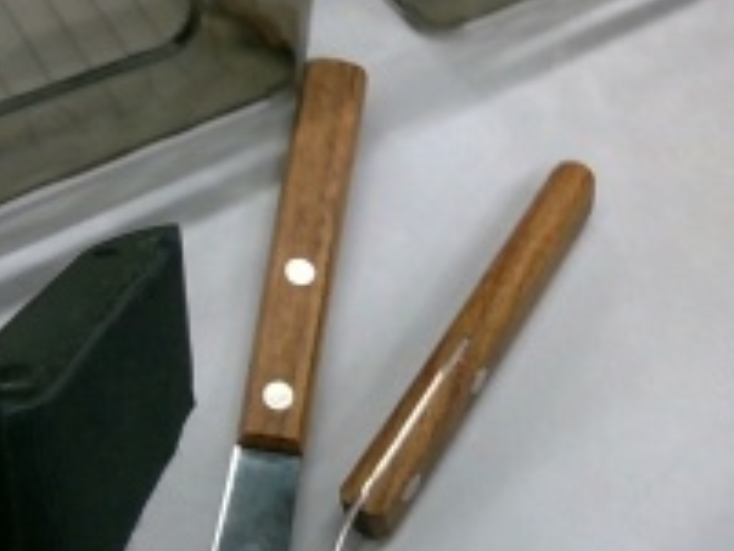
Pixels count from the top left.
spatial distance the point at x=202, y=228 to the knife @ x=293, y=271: 2.9 centimetres
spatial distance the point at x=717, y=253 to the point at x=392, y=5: 11.6 centimetres
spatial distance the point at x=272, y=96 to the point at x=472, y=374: 9.3 centimetres
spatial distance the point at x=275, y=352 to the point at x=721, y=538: 10.0 centimetres
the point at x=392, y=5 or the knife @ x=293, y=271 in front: the knife @ x=293, y=271
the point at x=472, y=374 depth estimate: 16.4 centimetres
